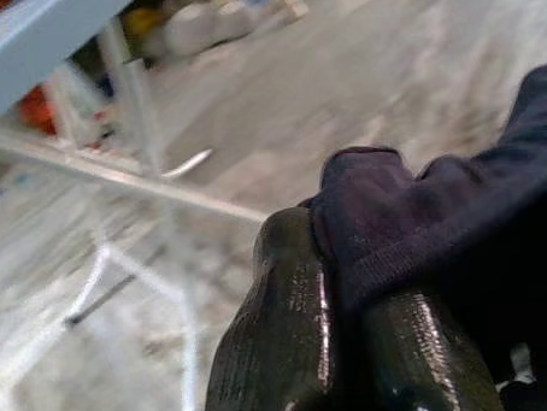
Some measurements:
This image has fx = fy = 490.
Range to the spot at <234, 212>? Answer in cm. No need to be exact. The camera is 88cm from the spot at <234, 212>.
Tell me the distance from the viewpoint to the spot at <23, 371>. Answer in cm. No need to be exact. Maybe 119cm.
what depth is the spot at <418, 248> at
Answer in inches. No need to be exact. I'd estimate 3in.
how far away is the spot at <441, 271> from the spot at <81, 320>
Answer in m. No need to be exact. My estimate is 1.27m.
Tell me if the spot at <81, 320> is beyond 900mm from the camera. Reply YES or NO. YES
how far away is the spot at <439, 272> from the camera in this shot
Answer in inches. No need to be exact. Close to 3in.
